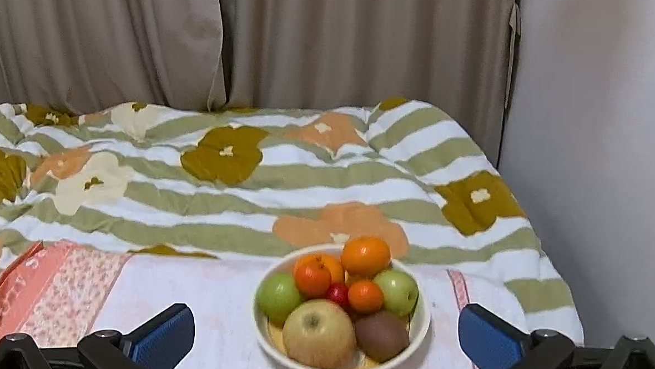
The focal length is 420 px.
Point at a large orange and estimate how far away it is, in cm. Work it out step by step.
Pixel: (364, 255)
Edges: (341, 257), (390, 257)
Size in the image = 390 - 341 = 49 px
True size ≈ 5.7 cm
Depth = focal length · true size / size in the image = 420 · 5.7 / 49 = 48.9 cm
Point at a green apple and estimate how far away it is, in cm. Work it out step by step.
Pixel: (398, 288)
Edges: (389, 269), (409, 315)
Size in the image = √((409 - 389)² + (315 - 269)²) = 50 px
True size ≈ 5.7 cm
Depth = focal length · true size / size in the image = 420 · 5.7 / 50 = 47.9 cm
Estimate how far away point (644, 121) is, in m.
0.687
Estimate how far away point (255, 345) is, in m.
0.437
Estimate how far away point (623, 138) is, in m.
0.774
